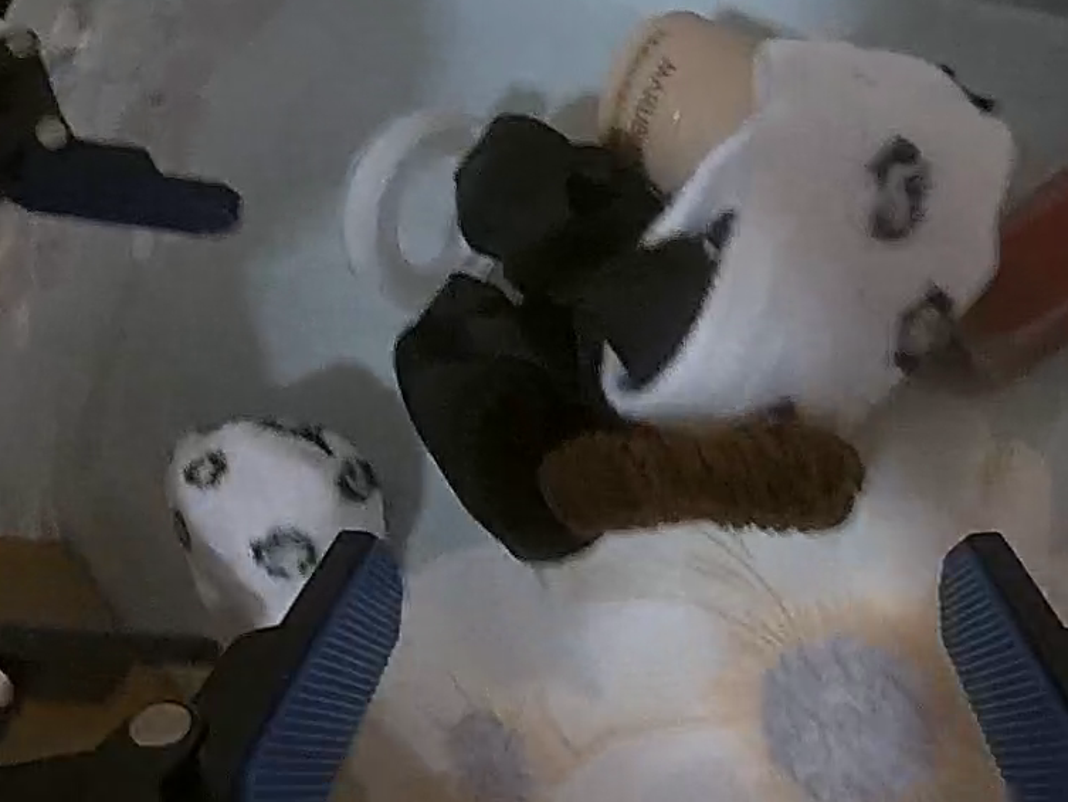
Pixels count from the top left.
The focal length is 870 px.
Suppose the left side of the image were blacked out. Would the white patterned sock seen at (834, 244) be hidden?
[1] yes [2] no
[2]
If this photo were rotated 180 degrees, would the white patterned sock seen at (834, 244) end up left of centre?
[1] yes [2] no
[1]
